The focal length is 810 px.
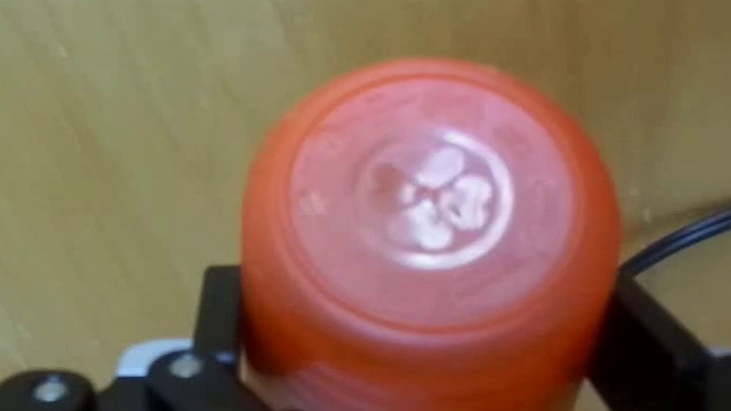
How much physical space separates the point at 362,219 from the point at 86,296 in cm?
15.7

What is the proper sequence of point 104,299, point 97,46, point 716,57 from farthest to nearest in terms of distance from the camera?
point 104,299 > point 97,46 > point 716,57

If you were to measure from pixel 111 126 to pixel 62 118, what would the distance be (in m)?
0.016

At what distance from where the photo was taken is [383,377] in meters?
0.135

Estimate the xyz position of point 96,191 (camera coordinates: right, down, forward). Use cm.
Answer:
(-8.4, -0.5, 24.5)

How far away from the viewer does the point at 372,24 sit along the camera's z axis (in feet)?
0.687

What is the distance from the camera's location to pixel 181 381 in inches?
4.46

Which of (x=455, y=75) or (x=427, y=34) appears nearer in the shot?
(x=455, y=75)

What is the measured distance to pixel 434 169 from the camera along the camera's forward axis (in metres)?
0.147

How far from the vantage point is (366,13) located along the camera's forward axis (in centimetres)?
20.9

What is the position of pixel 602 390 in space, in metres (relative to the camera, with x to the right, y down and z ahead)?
(0.045, 0.036, 0.161)

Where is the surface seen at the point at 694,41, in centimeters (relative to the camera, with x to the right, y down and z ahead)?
(7.5, -3.8, 20.1)

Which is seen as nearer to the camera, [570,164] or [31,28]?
[570,164]

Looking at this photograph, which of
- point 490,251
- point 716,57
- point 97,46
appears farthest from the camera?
point 97,46

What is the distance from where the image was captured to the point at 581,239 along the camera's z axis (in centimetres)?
14.3

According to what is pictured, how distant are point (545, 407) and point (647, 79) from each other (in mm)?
95

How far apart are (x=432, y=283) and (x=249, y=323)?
0.035 meters

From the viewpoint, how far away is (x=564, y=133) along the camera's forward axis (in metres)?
0.153

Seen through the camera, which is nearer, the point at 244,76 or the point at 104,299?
the point at 244,76

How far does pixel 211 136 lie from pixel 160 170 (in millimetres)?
21

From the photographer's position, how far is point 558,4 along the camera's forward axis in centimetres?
20.1

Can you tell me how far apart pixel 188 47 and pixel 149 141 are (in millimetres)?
32

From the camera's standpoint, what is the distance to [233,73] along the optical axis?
0.725 ft
